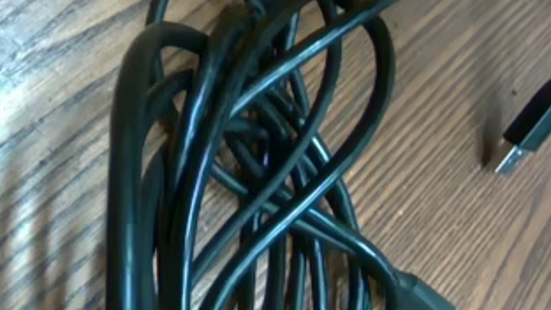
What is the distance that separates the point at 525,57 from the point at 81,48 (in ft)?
0.619

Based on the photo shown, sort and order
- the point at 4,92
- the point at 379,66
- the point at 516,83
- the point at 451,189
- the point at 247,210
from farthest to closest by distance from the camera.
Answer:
the point at 516,83 → the point at 451,189 → the point at 379,66 → the point at 247,210 → the point at 4,92

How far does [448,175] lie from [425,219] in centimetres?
2.0

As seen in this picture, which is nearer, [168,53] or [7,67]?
[7,67]

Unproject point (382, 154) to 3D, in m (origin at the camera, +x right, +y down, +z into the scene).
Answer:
(0.036, 0.000, 0.208)

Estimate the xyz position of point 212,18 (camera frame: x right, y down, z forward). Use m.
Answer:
(-0.019, -0.039, 0.169)

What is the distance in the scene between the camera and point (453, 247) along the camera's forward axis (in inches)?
9.00

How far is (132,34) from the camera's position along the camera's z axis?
154 millimetres

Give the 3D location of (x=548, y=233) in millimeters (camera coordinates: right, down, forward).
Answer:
(113, 34, 265)

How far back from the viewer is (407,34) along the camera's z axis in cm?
21.8

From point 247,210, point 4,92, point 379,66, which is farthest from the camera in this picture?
point 379,66

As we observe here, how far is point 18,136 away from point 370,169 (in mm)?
119

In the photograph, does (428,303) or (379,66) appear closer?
(379,66)

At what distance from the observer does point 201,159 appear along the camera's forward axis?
131mm

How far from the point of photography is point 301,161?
0.172 m

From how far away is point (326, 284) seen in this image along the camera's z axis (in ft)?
0.601

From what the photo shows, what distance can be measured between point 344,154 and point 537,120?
108 mm

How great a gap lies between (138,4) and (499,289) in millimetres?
181

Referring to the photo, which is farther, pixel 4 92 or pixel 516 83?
pixel 516 83

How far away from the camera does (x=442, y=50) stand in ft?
0.751

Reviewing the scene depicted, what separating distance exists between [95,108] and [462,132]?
145 millimetres

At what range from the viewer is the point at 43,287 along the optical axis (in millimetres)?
135

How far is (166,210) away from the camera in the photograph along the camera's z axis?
0.128m
